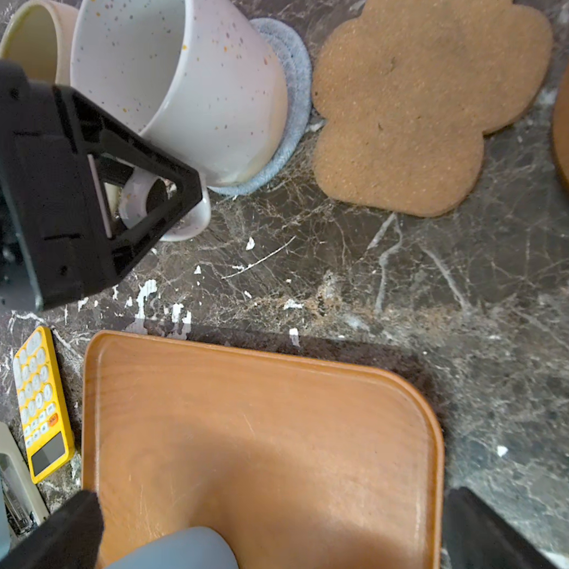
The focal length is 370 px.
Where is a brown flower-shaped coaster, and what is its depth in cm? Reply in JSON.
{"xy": [417, 103], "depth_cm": 18.9}
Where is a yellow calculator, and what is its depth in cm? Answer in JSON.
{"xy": [42, 404], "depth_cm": 38.3}
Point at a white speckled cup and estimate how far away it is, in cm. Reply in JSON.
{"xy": [186, 81], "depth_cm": 15.5}
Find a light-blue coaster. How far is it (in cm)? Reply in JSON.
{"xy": [299, 96], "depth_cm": 22.7}
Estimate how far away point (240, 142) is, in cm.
19.9
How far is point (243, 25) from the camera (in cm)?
18.0
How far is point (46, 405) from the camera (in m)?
0.380
